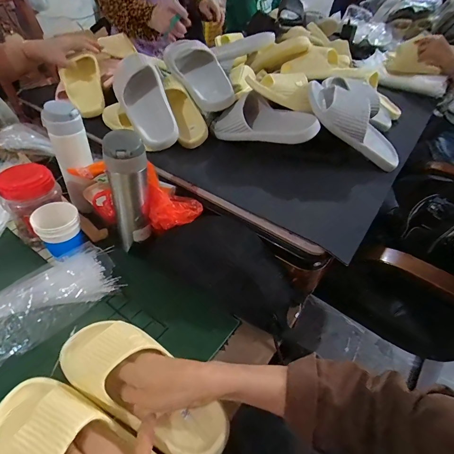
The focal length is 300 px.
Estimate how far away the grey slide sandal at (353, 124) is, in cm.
64.8
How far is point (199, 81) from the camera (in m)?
0.71
